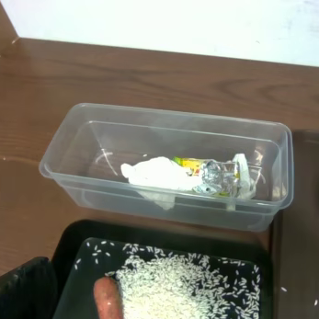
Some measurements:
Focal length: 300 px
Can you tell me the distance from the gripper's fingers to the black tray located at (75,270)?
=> The gap is 0.352 m.
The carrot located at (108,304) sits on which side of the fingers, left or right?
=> Confirmed: left.
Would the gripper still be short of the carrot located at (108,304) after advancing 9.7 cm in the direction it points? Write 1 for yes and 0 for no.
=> 1
